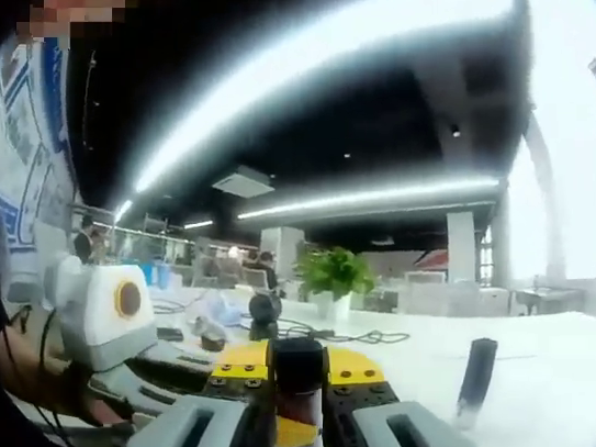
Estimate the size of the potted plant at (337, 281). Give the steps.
Physical size ≈ 26.2 cm
Endpoints: (308, 291), (370, 271)
Size in the image = √((370 - 308)² + (291 - 271)²) = 65 px
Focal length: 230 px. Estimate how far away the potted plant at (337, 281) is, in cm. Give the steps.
Depth = focal length · physical size / size in the image = 230 · 26.2 / 65 = 92.7 cm
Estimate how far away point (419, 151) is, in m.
2.736
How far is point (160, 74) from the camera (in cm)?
160.4
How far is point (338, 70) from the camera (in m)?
1.738
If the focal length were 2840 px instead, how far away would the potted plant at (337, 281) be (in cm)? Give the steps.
Depth = focal length · physical size / size in the image = 2840 · 26.2 / 65 = 1144.7 cm
